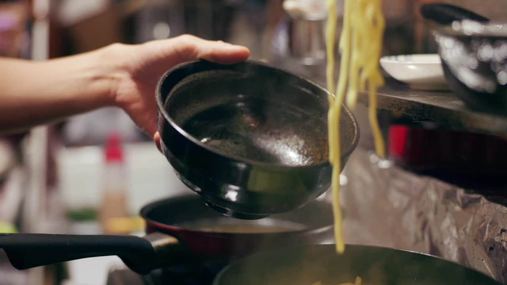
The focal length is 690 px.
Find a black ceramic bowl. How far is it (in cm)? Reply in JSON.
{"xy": [249, 135], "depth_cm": 68.0}
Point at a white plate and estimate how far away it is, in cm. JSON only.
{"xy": [416, 70], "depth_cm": 67.0}
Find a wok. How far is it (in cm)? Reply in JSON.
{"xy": [347, 266], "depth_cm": 66.7}
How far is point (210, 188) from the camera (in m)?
0.560
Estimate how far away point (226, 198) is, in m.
0.563
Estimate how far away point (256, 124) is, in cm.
68.5
